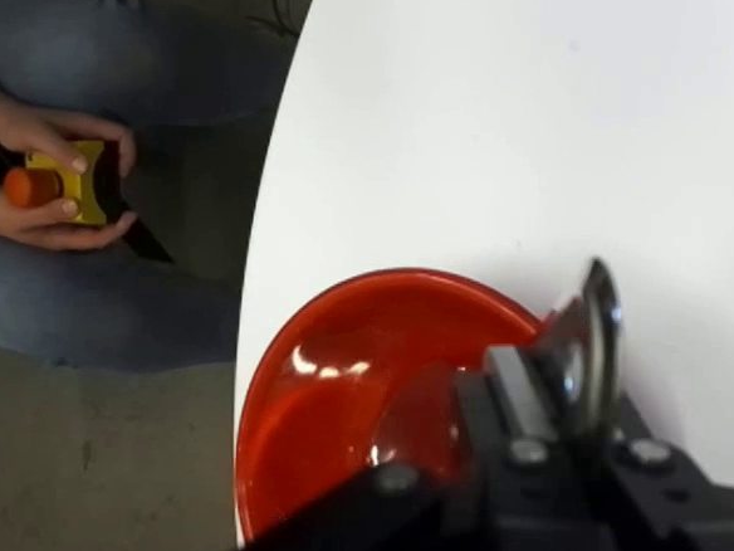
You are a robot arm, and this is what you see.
From where the picture was taken, the surface at x=402, y=500 is about 5 inches away.
Comparing the surface at x=132, y=481 with the red bowl located at x=309, y=406, the object at greater depth is the surface at x=132, y=481.
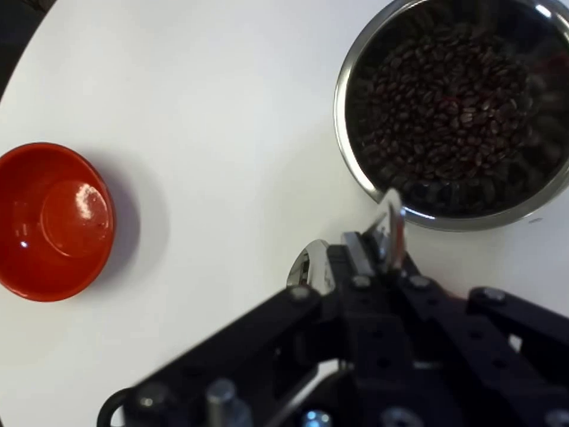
From where the picture was taken, the glossy red bowl located at x=42, y=222 is about 19 inches away.
Comparing the surface at x=512, y=206 with the surface at x=233, y=223, the object at greater depth is the surface at x=233, y=223.
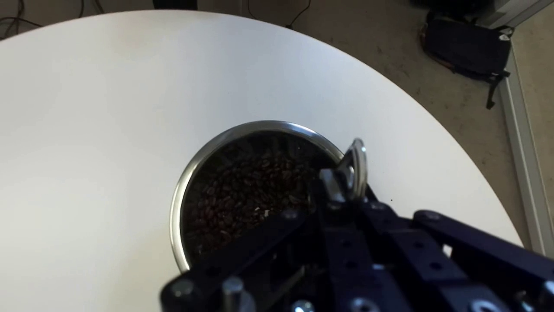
From where the picture was taken, the surface at x=467, y=42 is about 56 inches away.
Comparing the surface at x=378, y=56 with the surface at x=154, y=219, the object at greater depth is the surface at x=378, y=56.
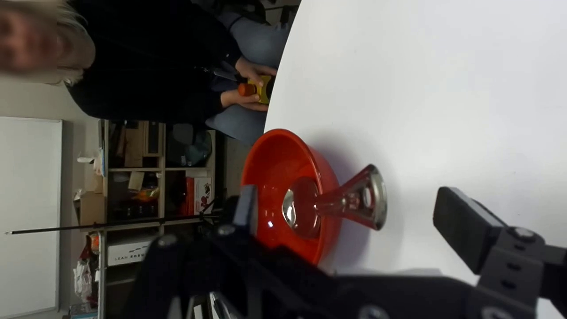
From where the picture was taken, the red bowl located at x=276, y=164 is about 16 inches away.
Comparing the surface at x=551, y=297 with the surface at x=55, y=118, the object at greater depth is the surface at x=55, y=118.
